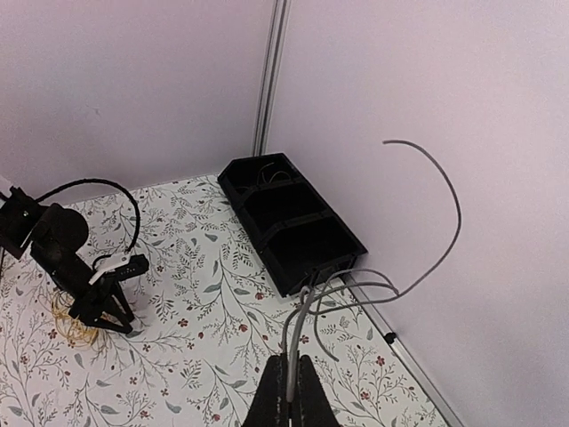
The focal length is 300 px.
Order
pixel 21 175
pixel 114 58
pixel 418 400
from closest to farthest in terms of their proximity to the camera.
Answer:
pixel 418 400 → pixel 114 58 → pixel 21 175

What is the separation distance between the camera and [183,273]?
55.8 cm

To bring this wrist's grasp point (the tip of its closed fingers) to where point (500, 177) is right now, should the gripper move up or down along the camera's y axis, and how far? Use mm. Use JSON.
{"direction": "up", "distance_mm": 95}

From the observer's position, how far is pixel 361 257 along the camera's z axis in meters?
0.602

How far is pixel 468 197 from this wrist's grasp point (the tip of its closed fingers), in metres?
0.377

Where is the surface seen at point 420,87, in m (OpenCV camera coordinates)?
(0.200, -0.184, 0.395)

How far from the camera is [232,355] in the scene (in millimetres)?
456

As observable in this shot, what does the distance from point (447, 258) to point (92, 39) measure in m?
0.784

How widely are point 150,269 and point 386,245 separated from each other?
17.76 inches

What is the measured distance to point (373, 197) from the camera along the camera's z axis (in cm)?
53.9

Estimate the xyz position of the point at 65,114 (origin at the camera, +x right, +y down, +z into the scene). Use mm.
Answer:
(-507, -223, 546)

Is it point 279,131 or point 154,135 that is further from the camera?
point 279,131

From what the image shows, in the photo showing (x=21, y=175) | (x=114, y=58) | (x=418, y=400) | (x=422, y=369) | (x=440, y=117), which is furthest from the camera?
(x=21, y=175)

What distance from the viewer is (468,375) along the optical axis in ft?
1.292

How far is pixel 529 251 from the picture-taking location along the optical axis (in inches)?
11.54

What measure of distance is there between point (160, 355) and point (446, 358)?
19.09 inches

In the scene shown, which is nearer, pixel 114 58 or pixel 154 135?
pixel 114 58

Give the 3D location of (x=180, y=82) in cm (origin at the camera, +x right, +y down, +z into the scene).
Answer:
(-24.9, -30.7, 64.9)

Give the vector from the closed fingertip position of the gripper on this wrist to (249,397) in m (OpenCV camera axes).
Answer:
(-0.057, 0.234, 0.313)

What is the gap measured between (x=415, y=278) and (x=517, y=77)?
0.354 m

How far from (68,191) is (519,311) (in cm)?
96.4

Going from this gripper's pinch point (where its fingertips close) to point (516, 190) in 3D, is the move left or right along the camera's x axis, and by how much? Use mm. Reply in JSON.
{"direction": "right", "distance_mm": 284}

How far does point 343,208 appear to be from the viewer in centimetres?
62.3

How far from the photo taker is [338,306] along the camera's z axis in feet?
1.848

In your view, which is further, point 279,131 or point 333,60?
point 279,131

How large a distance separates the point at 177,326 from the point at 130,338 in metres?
0.087

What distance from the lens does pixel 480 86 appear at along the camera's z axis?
31.0 cm
